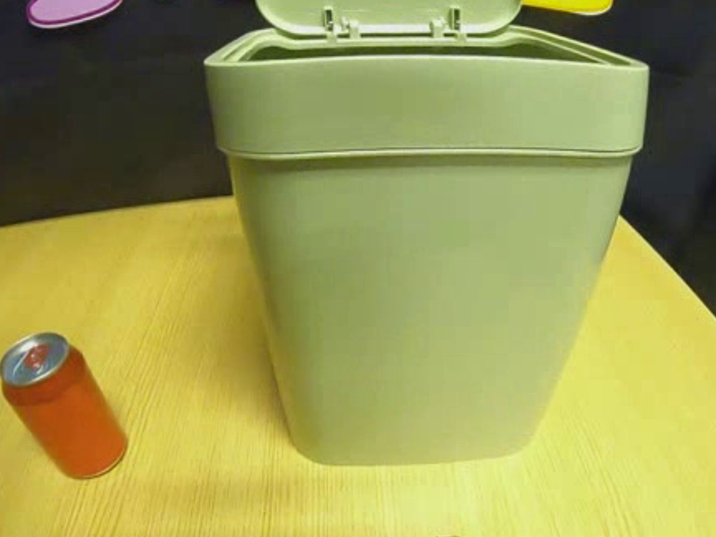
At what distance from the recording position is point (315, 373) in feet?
0.95

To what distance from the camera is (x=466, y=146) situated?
208 mm

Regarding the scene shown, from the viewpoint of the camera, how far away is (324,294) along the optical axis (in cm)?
25.6

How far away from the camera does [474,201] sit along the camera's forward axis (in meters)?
0.23

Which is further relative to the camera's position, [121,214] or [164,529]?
[121,214]

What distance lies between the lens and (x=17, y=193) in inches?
25.38

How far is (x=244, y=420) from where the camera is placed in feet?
1.26

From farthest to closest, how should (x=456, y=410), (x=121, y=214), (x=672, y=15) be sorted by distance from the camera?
(x=121, y=214) > (x=672, y=15) > (x=456, y=410)

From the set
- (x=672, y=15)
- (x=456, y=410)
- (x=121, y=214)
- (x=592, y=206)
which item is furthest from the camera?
(x=121, y=214)

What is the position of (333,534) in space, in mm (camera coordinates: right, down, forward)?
(-11, 187, 294)

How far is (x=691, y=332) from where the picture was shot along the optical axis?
45.5cm

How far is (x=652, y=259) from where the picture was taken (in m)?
0.57

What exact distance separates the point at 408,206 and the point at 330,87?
0.07m

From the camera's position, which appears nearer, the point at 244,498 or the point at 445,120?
the point at 445,120

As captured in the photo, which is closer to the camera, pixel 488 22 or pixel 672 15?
pixel 488 22

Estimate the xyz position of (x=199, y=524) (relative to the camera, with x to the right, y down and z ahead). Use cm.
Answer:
(-10.1, 18.8, 29.8)

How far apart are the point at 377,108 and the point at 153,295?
41.6cm

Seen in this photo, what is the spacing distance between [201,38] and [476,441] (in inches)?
20.72

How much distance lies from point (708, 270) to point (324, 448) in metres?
0.74

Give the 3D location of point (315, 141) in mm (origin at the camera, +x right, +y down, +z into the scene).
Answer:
(-16, -57, 206)

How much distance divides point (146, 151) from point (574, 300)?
561 mm

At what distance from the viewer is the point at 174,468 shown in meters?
0.34

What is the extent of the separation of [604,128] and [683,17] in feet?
1.81
